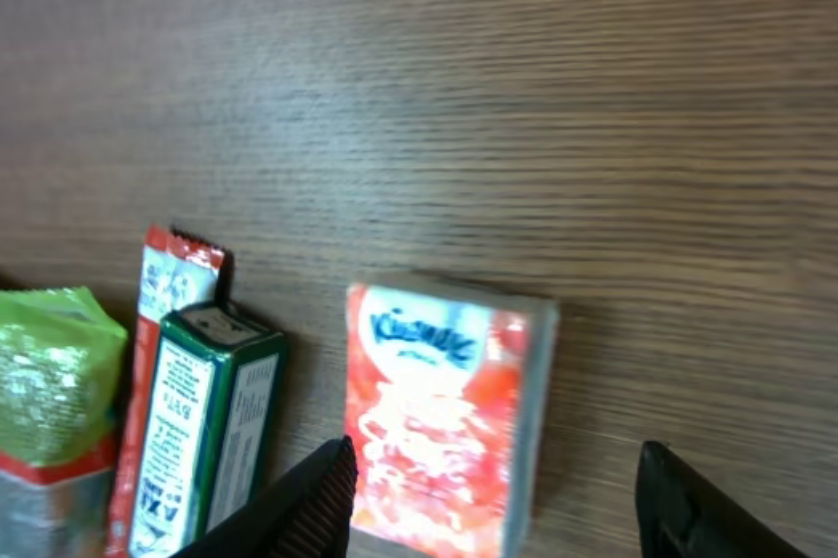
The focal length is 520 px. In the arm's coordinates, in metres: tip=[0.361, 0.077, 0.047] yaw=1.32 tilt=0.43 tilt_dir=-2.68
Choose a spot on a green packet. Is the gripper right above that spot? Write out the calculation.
Green packet: at (56, 340)
Where the gripper would land: (539, 395)
Offset right in the image: about -0.193 m
Offset up in the image: about -0.004 m
Image right, in the arm's axes = (cos(yaw), sin(yaw)) = (cos(1.32), sin(1.32)) = (0.248, 0.969)
Image up, in the arm's axes = (-sin(yaw), cos(yaw)) = (-0.969, 0.248)
Move = offset right * image right + offset up * image up = -0.193 * (0.248, 0.969) + (-0.004) * (-0.969, 0.248) = (-0.044, -0.188) m
New position = tip + move = (0.361, 0.077) + (-0.044, -0.188) = (0.317, -0.111) m
Distance to move = sqrt((-0.044)^2 + (-0.188)^2) = 0.193 m
Lined up (within 0.02 m)? 0.193 >= 0.02, so no
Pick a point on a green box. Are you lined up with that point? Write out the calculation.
Green box: at (220, 361)
Where the gripper would land: (539, 395)
Offset right in the image: about -0.099 m
Offset up in the image: about 0.000 m
Image right, in the arm's axes = (cos(yaw), sin(yaw)) = (cos(1.32), sin(1.32)) = (0.248, 0.969)
Image up, in the arm's axes = (-sin(yaw), cos(yaw)) = (-0.969, 0.248)
Move = offset right * image right + offset up * image up = -0.099 * (0.248, 0.969) + 0.000 * (-0.969, 0.248) = (-0.025, -0.096) m
New position = tip + move = (0.361, 0.077) + (-0.025, -0.096) = (0.336, -0.019) m
Distance to move = sqrt((-0.025)^2 + (-0.096)^2) = 0.099 m
Lined up (within 0.02 m)? 0.099 >= 0.02, so no
